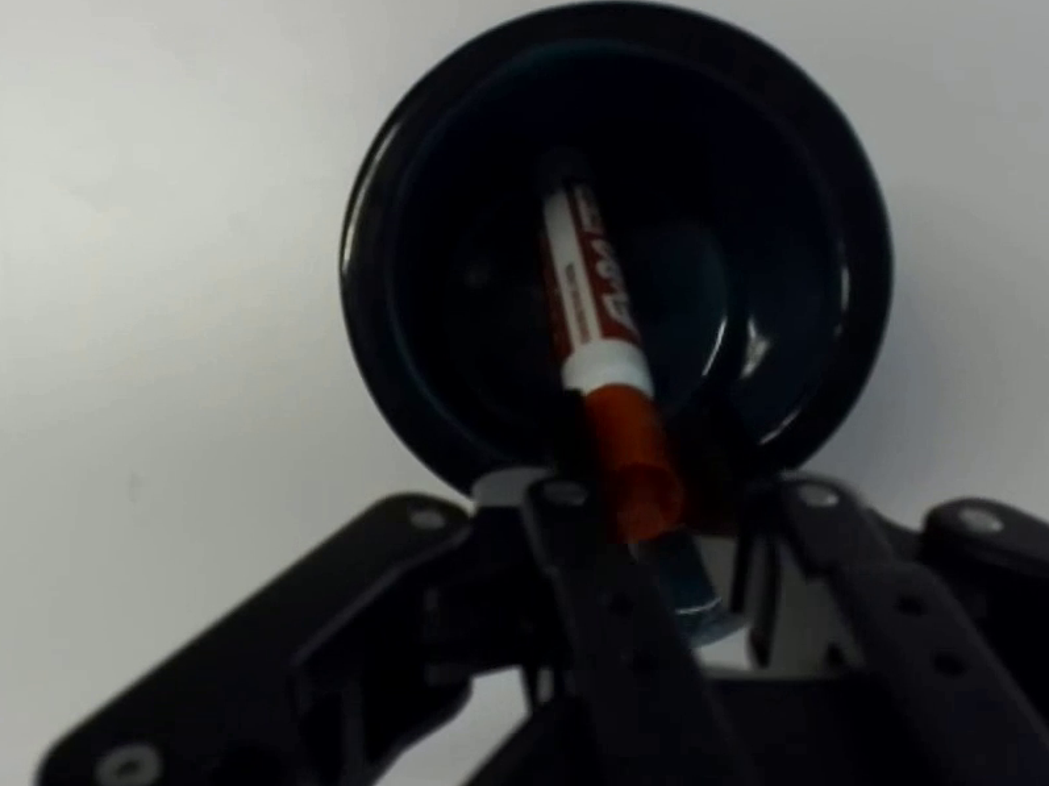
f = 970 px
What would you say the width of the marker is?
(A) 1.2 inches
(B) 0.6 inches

B

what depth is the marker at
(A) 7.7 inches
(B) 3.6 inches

A

